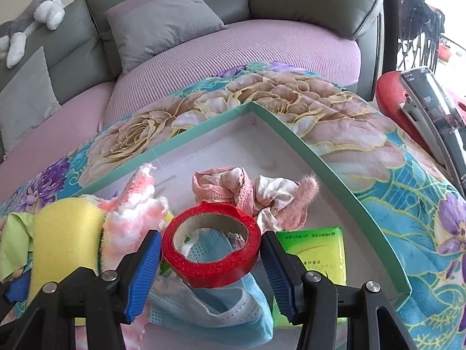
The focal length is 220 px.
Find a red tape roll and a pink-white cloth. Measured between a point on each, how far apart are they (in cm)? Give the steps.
Red tape roll: at (223, 217), depth ≈ 12.5 cm
Pink-white cloth: at (277, 203), depth ≈ 14.3 cm
Offset in the image plane ≈ 4.0 cm
Depth offset = 14.3 − 12.5 = 1.8 cm
Straight-line distance = √(offset in the image plane² + depth offset²) = √(4.0² + 1.8²) = 4.4 cm
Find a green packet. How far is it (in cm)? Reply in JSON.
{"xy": [320, 248], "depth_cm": 11.6}
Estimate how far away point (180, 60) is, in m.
0.521
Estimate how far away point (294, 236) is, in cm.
12.7
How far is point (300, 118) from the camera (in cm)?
21.8
